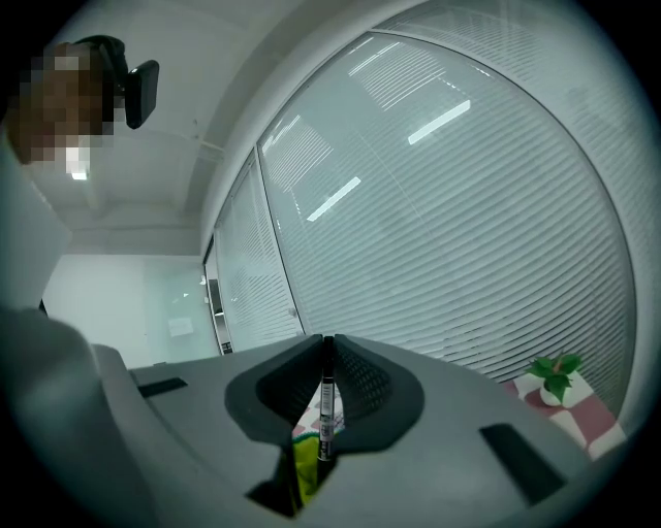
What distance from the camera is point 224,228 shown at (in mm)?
1299

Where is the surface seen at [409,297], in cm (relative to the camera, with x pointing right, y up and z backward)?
(20.5, -9.7, -38.1)

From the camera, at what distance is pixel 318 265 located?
0.572m

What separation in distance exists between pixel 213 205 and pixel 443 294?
2.202 meters

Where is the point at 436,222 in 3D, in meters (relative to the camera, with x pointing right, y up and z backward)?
(0.257, 0.095, -0.335)

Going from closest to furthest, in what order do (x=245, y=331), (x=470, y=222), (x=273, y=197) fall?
(x=470, y=222)
(x=273, y=197)
(x=245, y=331)

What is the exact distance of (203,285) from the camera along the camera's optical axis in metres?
1.854

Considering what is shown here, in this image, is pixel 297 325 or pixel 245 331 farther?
pixel 245 331

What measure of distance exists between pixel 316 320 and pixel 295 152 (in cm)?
77.5

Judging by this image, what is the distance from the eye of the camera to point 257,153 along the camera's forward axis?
2.915 ft

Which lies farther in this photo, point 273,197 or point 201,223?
point 201,223

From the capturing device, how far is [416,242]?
0.368 m

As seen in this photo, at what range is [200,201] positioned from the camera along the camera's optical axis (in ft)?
6.512

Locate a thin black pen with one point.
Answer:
[327, 397]

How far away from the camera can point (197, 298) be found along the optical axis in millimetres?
1713

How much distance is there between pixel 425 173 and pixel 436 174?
1.17 inches

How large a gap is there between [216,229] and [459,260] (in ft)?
6.593

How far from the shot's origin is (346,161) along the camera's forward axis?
1.605ft
